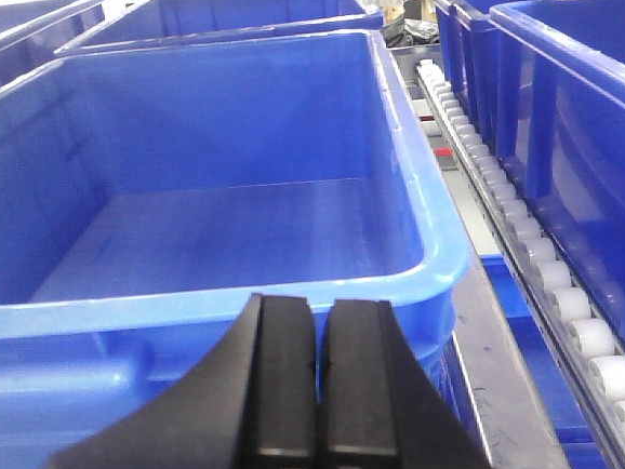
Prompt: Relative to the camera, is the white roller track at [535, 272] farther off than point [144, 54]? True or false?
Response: False

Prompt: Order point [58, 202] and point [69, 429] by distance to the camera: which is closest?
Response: point [69, 429]

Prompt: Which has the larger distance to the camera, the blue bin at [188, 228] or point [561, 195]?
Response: blue bin at [188, 228]

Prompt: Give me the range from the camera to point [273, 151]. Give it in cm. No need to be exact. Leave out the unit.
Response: 57

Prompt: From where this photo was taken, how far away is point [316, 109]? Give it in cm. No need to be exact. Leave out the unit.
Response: 55

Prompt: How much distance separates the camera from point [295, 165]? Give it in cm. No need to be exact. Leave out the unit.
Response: 58

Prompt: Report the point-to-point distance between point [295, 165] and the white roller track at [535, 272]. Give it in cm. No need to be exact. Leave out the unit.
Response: 27

